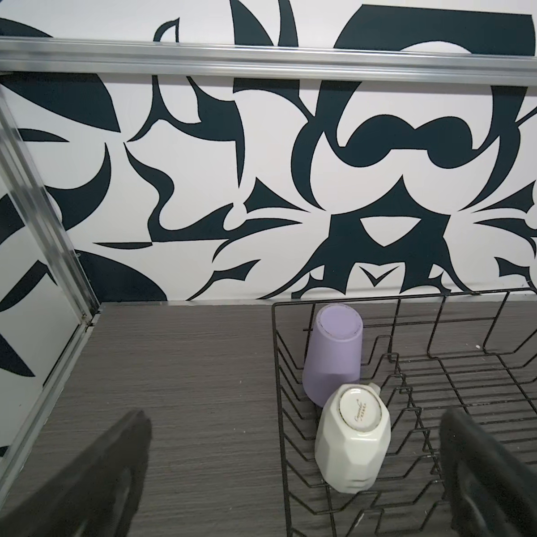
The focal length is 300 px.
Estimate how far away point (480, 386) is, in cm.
50.0
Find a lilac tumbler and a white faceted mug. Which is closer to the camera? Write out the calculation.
Lilac tumbler: at (332, 364), depth ≈ 38.2 cm
White faceted mug: at (353, 433), depth ≈ 29.7 cm
Compare the depths: 29.7 < 38.2
Answer: white faceted mug
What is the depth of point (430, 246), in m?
0.612
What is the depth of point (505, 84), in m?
0.413
